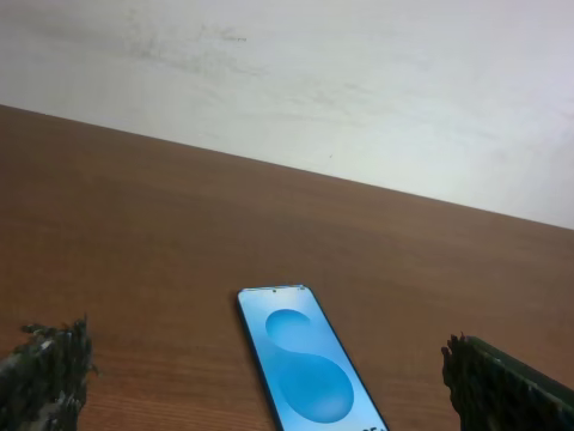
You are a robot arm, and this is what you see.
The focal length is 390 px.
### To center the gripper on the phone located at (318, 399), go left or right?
right

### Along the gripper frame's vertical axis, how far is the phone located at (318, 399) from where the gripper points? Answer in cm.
16.5cm down

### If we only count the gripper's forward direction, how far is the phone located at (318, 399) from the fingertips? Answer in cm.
roughly 11.9cm

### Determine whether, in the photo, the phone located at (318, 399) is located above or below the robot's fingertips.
below

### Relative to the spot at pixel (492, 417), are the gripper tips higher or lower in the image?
higher

